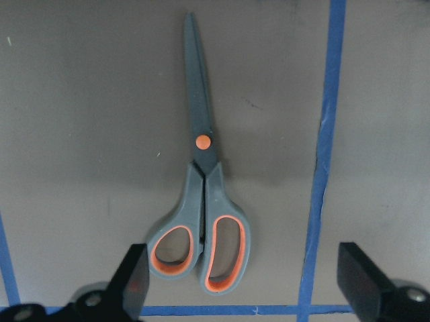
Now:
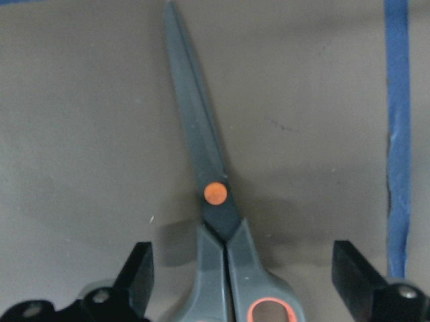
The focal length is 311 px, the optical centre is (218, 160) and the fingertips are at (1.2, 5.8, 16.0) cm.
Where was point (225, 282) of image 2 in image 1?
[201, 201]
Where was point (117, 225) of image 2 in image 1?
[134, 154]
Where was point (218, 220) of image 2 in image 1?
[202, 160]
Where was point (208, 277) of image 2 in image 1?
[191, 197]
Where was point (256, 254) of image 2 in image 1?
[224, 186]
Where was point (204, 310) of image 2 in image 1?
[185, 218]
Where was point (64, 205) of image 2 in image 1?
[100, 136]
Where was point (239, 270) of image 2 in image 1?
[212, 195]
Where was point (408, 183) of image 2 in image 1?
[329, 154]
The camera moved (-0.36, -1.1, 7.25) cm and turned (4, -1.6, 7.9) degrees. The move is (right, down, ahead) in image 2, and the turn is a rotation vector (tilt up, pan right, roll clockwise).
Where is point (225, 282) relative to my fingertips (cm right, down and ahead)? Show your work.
Same point in image 1: (201, 201)
Lens distortion: small
Corrected for the turn = (201, 201) rotated by (-4, 1.6, -7.9) degrees = (217, 225)
Shift in y = 225 - 282 = -57 px
Pixels from centre = 225 - 160 = 65 px
Depth = (focal length · move down - pixels from centre · move ahead) / shift = (311 · (-1.1) - 65 · 7.25) / (-57) = (-342.1 - 471.25) / (-57) = -813.35 / (-57) = 14.3 cm
Right of the camera = (x - centre x) · depth / focal length = (225 - 218) · 14.3 / 311 = 0.3 cm
Down from the camera = (y - centre y) · depth / focal length = (282 - 160) · 14.3 / 311 = 5.6 cm
From the fingertips = (right, down, depth) - fingertips = (0.3, 5.6, 14.3) - (1.2, 5.8, 16.0) = (-0.9, -0.2, -1.7) cm
Between the fingers? yes
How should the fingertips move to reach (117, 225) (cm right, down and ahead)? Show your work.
Same point in image 1: (134, 154)
Lens distortion: small
Corrected for the turn = (134, 154) rotated by (-4, 1.6, -7.9) degrees = (145, 187)
Shift in y = 187 - 225 = -38 px
Pixels from centre = 187 - 160 = 27 px
Depth = (focal length · move down - pixels from centre · move ahead) / shift = (311 · (-1.1) - 27 · 7.25) / (-38) = (-342.1 - 195.75) / (-38) = -537.85 / (-38) = 14.2 cm
Right of the camera = (x - centre x) · depth / focal length = (117 - 218) · 14.2 / 311 = -4.6 cm
Down from the camera = (y - centre y) · depth / focal length = (225 - 160) · 14.2 / 311 = 3.0 cm
From the fingertips = (right, down, depth) - fingertips = (-4.6, 3.0, 14.2) - (1.2, 5.8, 16.0) = (-5.8, -2.8, -1.8) cm
Between the fingers? no
